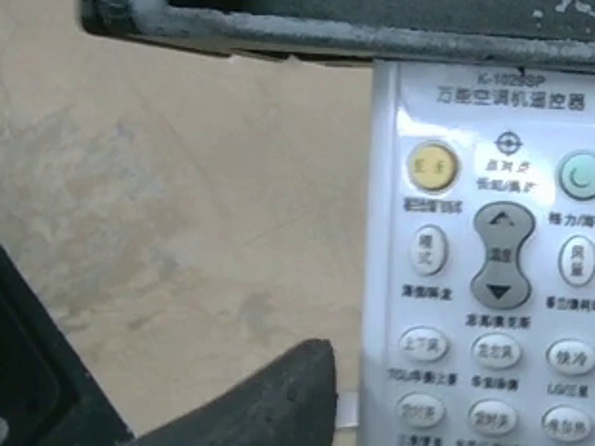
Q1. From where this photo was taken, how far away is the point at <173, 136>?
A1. 42.4 centimeters.

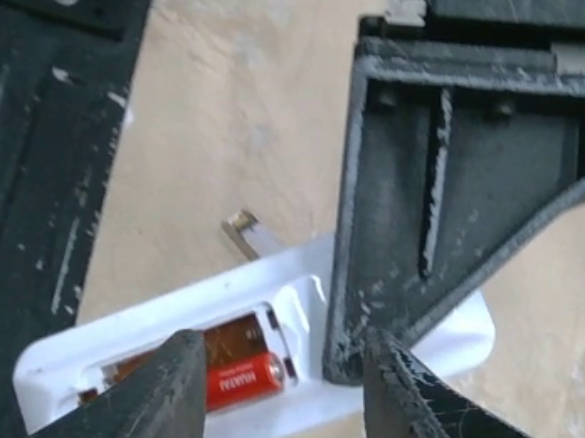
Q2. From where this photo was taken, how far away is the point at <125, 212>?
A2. 34.3 centimeters.

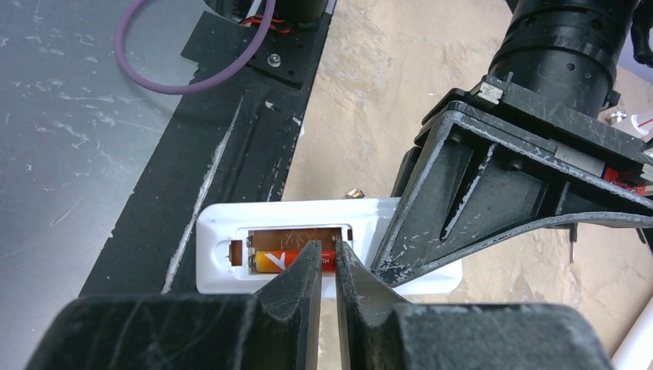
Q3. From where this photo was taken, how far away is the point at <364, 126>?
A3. 35.4 centimeters.

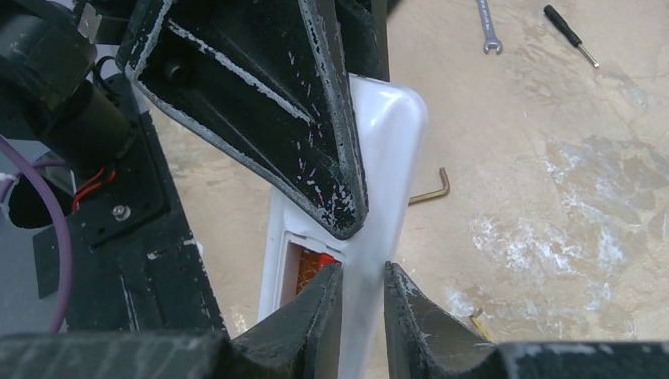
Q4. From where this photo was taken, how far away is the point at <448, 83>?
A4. 36.2 centimeters.

